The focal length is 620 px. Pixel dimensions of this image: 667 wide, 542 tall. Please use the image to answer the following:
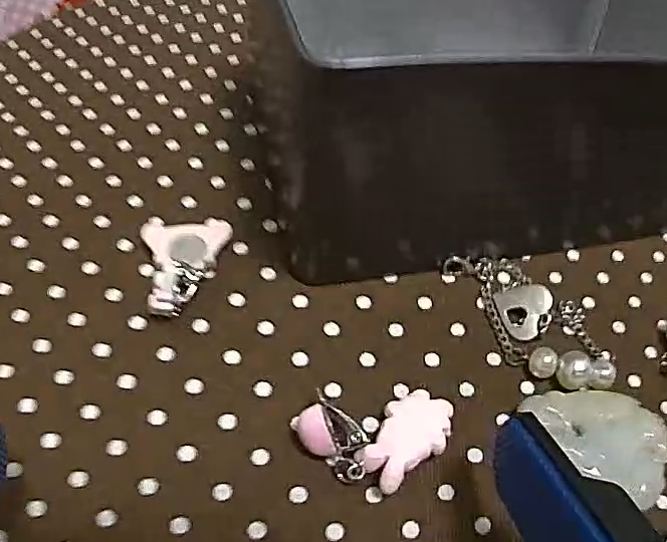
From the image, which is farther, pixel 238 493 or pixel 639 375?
pixel 639 375

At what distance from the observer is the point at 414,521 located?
0.411 ft

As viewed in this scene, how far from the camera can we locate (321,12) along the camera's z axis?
0.196m

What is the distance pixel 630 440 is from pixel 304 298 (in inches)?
3.57

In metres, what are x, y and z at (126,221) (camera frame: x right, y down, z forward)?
(-0.060, -0.014, 0.171)

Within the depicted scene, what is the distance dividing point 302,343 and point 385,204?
39mm

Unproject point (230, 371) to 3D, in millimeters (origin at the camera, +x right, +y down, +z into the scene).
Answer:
(-24, 24, 144)

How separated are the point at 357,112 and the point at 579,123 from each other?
57 mm

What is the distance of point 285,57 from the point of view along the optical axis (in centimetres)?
12.9

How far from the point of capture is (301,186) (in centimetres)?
13.9

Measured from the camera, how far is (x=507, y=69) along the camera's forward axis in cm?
11.9

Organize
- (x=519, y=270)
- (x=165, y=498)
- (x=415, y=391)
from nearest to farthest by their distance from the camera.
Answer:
1. (x=165, y=498)
2. (x=415, y=391)
3. (x=519, y=270)

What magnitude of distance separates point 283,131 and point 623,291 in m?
0.109

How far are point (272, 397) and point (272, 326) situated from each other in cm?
2.0

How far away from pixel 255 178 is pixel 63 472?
0.103 m

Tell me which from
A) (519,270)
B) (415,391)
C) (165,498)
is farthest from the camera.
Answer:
(519,270)

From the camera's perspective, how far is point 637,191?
163 millimetres

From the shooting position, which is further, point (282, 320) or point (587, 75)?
point (282, 320)

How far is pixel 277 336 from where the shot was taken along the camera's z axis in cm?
15.2

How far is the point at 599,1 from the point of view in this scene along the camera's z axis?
0.209m

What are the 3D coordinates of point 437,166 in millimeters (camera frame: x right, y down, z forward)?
(24, -23, 137)

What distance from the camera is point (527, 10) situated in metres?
0.212
